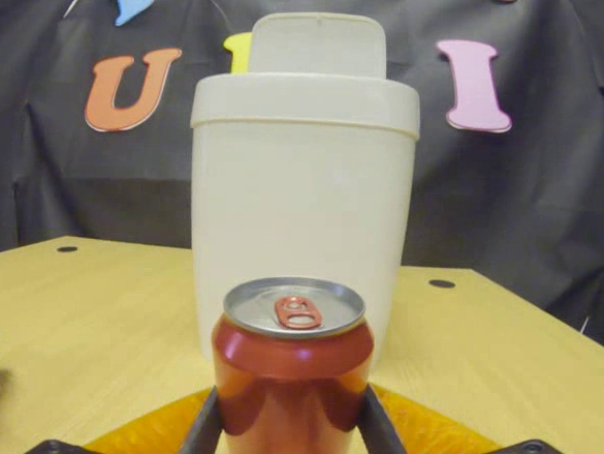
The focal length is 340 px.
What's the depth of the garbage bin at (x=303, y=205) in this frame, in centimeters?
26.4
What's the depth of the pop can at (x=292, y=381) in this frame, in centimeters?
9.6
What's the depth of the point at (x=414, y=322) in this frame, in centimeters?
43.6
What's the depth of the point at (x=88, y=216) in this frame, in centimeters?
82.5
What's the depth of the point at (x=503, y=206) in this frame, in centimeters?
70.0
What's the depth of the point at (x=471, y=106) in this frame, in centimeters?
66.4
